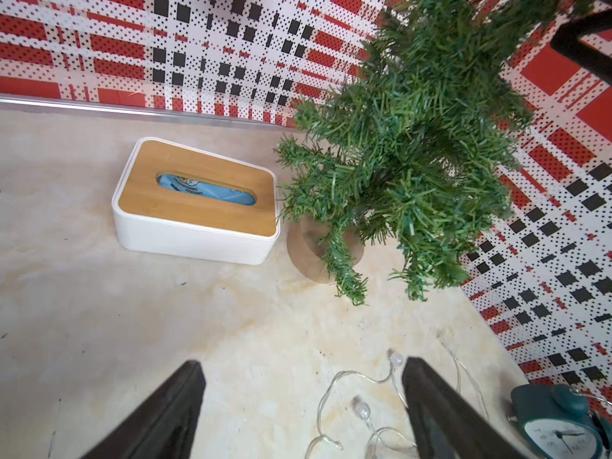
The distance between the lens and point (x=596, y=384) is 45 centimeters.
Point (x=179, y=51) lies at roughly 43 centimeters from the camera.
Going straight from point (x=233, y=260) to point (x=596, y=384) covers 64 centimeters.
